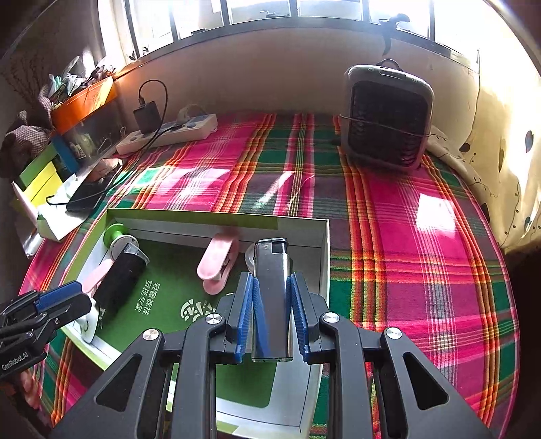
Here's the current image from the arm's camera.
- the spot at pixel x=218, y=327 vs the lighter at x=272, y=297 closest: spot at pixel x=218, y=327
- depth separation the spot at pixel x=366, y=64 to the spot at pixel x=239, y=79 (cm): 9
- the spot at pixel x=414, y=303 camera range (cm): 13
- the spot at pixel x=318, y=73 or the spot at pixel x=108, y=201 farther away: spot at pixel x=318, y=73
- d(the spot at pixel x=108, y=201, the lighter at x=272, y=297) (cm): 32
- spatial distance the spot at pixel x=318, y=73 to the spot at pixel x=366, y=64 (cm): 10
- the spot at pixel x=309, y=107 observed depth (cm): 38
